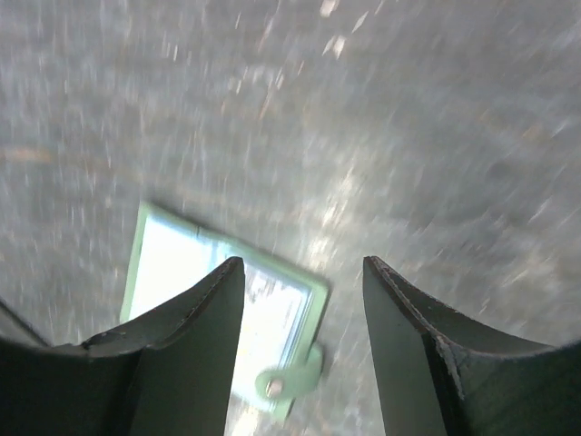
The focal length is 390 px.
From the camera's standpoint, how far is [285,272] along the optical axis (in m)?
0.258

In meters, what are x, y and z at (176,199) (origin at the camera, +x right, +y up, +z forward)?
(-0.084, 0.014, 0.295)

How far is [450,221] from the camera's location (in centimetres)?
20.9

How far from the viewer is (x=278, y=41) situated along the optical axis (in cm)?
24.7

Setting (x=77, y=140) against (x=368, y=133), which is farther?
(x=77, y=140)

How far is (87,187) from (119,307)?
0.105m

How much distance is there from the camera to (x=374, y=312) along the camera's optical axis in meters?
0.122

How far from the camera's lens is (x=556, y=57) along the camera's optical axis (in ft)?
0.596

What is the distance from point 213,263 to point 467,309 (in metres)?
0.163

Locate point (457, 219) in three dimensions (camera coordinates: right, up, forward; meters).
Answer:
(0.090, -0.001, 0.208)

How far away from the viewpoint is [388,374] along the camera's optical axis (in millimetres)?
101

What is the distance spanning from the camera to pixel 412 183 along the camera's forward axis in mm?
217

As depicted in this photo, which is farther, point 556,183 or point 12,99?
point 12,99

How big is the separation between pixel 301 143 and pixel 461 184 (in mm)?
97

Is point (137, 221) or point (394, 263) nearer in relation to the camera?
point (394, 263)

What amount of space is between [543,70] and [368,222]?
0.382ft

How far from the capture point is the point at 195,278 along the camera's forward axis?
28.0 centimetres

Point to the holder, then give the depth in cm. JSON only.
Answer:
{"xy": [169, 263], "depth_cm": 28.9}
